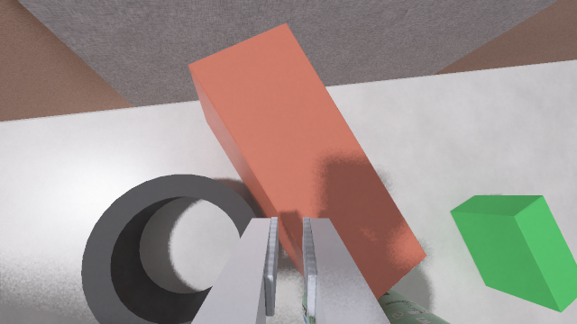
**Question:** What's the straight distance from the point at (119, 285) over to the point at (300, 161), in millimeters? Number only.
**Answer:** 134

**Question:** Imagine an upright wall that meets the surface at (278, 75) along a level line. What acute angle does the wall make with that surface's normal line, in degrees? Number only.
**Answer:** 0

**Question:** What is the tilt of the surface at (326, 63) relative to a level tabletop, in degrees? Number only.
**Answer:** 90

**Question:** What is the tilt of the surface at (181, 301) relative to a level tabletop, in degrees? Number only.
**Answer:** 90

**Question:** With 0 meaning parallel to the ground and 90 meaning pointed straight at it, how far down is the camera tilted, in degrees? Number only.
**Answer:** 75

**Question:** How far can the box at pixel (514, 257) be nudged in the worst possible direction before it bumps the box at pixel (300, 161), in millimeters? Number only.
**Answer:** 119

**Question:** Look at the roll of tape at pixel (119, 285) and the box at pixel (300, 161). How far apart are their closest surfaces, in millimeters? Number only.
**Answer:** 8

